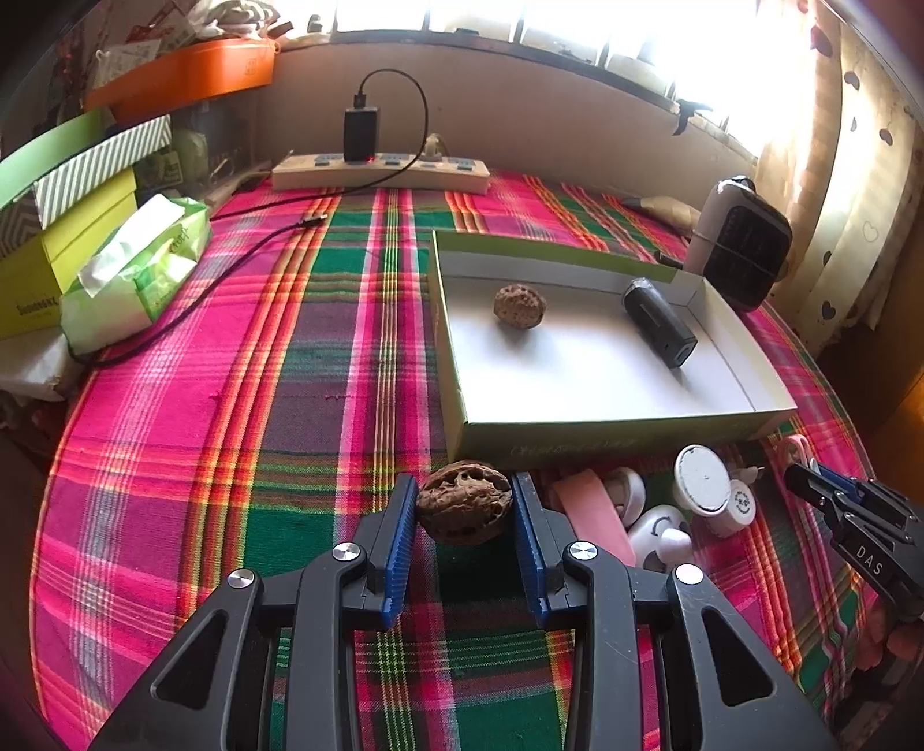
Suppose a coordinate system puts the power strip at a higher x than the walnut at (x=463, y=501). Toward which image side, right or left, does x increase?

left

Would a coin placed midway between the power strip and the walnut be on the right of the walnut in the photo?

no

Suppose you tipped the photo onto its side so its top edge faced right. Which of the power strip or the walnut would sit nearer the left edge?

the walnut

If a function returns true when its first argument is farther from the camera, does `check(the power strip, the walnut)` return true?

yes

